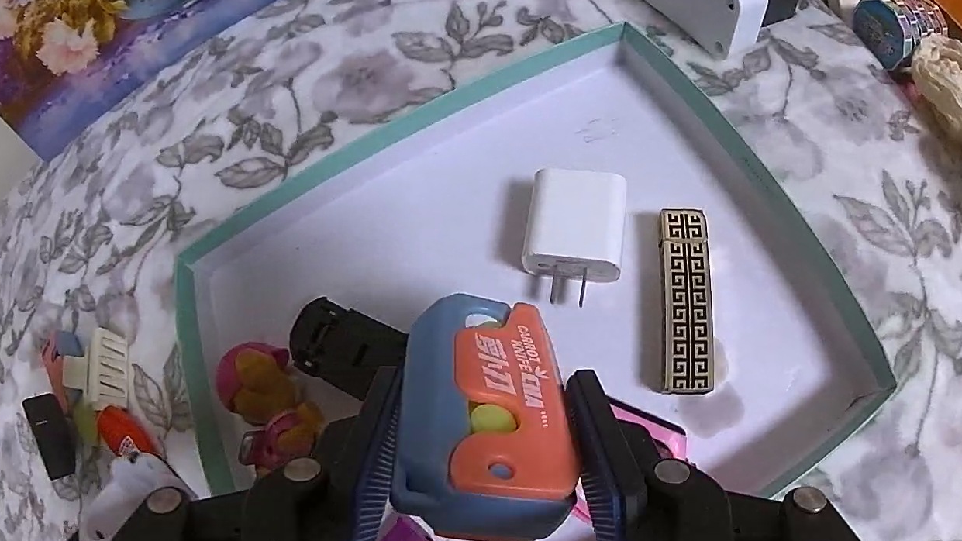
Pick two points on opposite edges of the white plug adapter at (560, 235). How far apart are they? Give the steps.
Actual span ≈ 4.0 cm
Edges: (526, 232), (622, 241)
Span in the image = √((622 − 526)² + (241 − 232)²) = 96 px
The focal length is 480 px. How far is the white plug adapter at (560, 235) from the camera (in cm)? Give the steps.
Distance = focal length × actual span / span in the image = 480 × 4.0 / 96 = 20.0 cm
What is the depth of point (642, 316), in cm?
20.0
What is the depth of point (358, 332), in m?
0.20
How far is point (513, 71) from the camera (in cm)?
23.8
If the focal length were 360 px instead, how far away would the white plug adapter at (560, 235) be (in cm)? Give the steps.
Distance = focal length × actual span / span in the image = 360 × 4.0 / 96 = 15.0 cm
